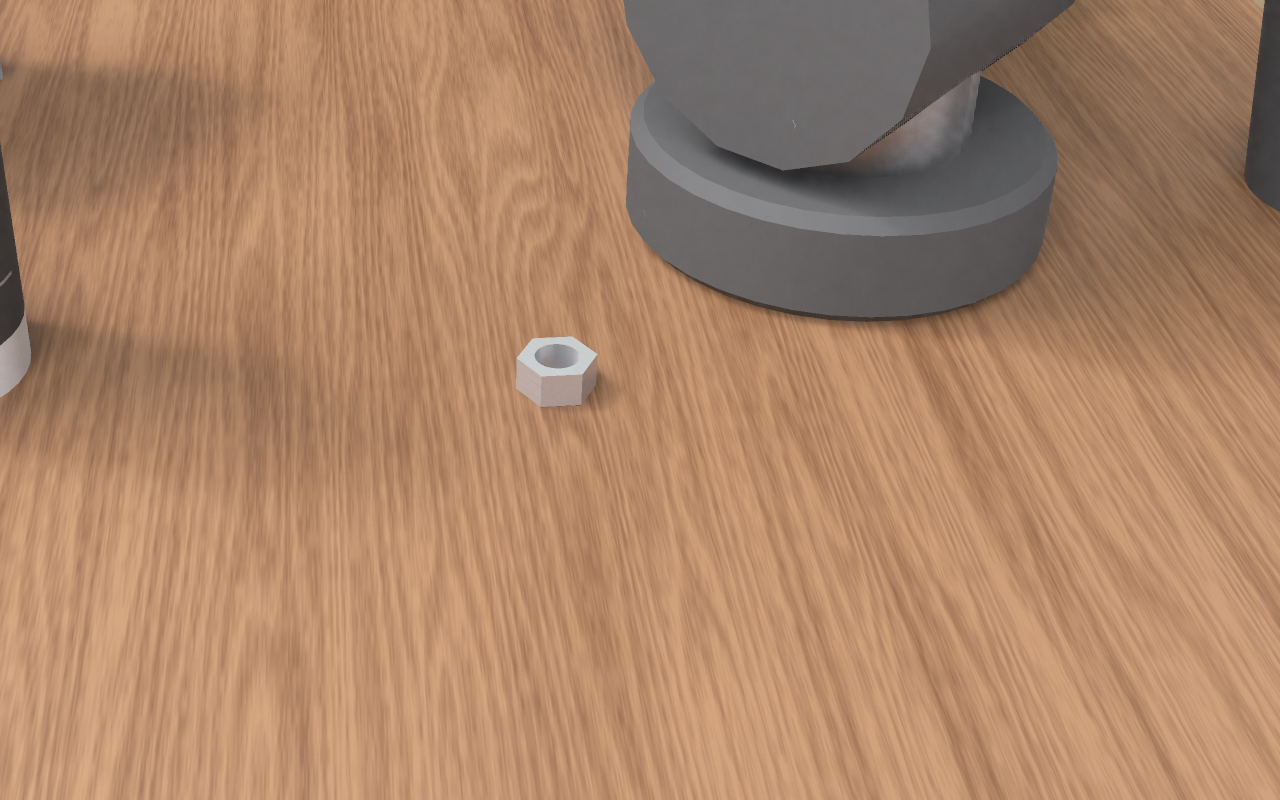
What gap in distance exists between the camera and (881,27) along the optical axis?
50.5 cm

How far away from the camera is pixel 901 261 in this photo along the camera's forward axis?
54.5cm

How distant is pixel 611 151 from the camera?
0.644 metres

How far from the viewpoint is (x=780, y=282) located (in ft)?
1.811

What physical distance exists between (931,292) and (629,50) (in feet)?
0.686

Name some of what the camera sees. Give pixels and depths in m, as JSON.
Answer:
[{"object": "nut", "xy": [556, 371], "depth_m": 0.510}]

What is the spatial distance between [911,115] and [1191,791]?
8.29 inches

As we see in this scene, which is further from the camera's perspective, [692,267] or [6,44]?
[6,44]

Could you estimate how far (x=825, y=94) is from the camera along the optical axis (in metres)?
0.525

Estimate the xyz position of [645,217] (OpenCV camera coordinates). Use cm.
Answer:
(0.2, -5.6, 58.0)

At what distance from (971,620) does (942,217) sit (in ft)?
0.465

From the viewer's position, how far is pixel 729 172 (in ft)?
1.832

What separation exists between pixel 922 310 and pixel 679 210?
0.254ft

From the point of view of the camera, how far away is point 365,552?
45.8cm

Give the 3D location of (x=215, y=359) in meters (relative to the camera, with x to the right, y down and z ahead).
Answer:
(-0.117, -0.011, 0.525)

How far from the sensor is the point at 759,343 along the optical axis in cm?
54.7

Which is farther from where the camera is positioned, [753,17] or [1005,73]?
[1005,73]

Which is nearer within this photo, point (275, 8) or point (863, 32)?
point (863, 32)
